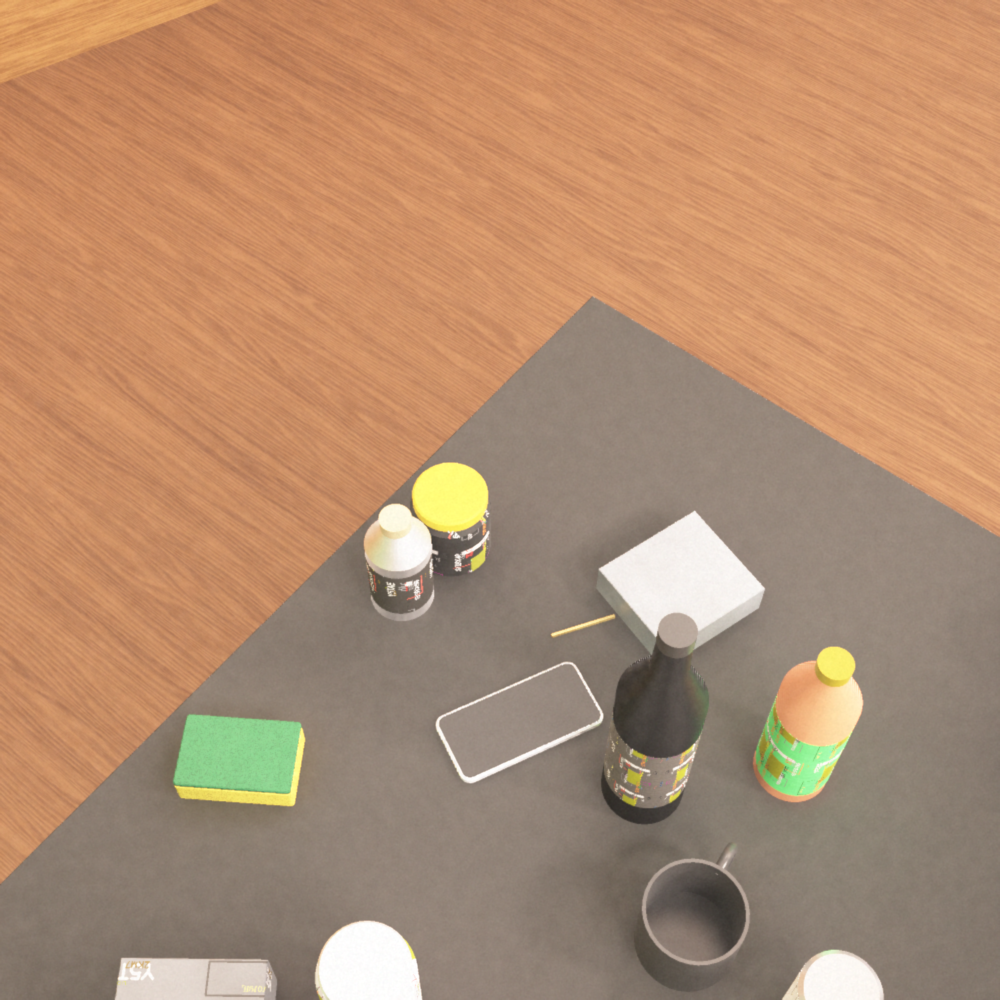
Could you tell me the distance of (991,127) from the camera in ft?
10.05

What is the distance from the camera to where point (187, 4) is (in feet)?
10.60

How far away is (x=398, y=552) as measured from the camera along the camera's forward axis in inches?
52.73

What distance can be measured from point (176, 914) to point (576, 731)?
0.39 meters

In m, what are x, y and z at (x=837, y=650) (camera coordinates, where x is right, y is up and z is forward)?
(0.274, -0.122, 1.177)

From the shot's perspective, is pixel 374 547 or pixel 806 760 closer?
pixel 806 760

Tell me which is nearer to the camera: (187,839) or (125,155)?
(187,839)

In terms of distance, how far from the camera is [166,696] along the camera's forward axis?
2.33 meters

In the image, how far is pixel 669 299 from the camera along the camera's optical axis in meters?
2.79

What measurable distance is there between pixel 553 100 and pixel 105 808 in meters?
2.16

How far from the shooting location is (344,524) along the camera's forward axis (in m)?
2.51

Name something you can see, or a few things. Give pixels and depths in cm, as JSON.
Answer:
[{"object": "mug", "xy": [692, 922], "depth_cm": 126.2}]

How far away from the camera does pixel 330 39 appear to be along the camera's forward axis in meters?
3.20

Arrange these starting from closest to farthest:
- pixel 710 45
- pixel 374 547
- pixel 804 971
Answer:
pixel 804 971, pixel 374 547, pixel 710 45

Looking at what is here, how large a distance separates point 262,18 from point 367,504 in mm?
1330

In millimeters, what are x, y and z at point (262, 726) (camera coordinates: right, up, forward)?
(-217, -207, 1327)

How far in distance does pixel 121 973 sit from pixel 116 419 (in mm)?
1594

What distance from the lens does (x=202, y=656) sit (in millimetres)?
2366
